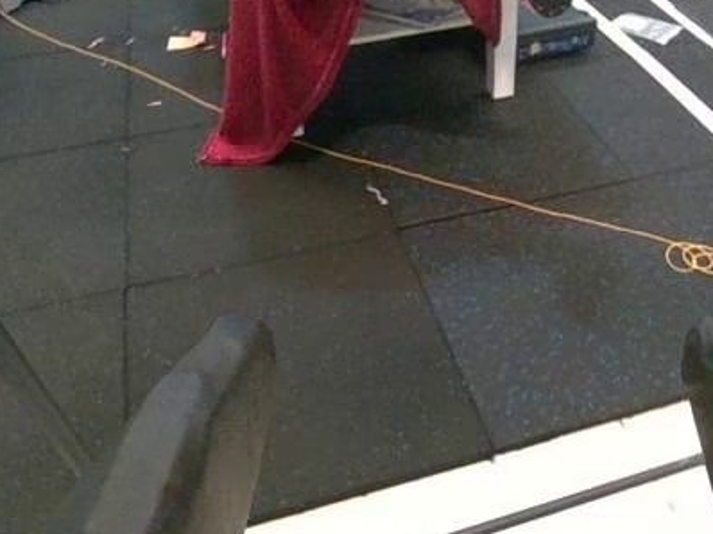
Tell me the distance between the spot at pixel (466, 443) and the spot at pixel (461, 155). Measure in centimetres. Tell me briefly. Best guess: 58 centimeters.
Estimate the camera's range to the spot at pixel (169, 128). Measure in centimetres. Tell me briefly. The camera is 141 centimeters from the spot at pixel (169, 128).
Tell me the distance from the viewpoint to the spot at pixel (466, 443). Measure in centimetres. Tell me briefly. Somewhere near 90 centimeters.
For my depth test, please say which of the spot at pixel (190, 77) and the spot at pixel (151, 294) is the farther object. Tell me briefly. The spot at pixel (190, 77) is the more distant one.
